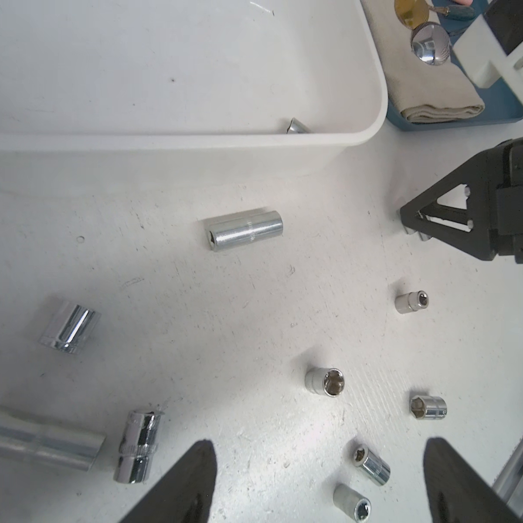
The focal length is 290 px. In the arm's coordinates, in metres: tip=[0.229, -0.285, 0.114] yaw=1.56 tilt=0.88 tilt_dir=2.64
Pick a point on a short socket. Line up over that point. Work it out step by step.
Short socket: pixel (410, 302)
Where the gripper would land: (223, 406)
Gap right in the picture: about 0.143 m
Gap up in the picture: about 0.067 m
Picture right, in the arm's axes = (cos(yaw), sin(yaw)) = (cos(1.56), sin(1.56)) = (0.011, 1.000)
Picture up, in the arm's axes = (-sin(yaw), cos(yaw)) = (-1.000, 0.011)
Move = gap right * picture right + gap up * picture up = 0.143 * (0.011, 1.000) + 0.067 * (-1.000, 0.011) = (-0.065, 0.144) m
Goal = tip + move = (0.229, -0.285) + (-0.065, 0.144) = (0.164, -0.141) m
Distance to move = sqrt((-0.065)^2 + 0.144^2) = 0.158 m
Lined up before moving (within 0.02 m)? 0.158 >= 0.02, so no
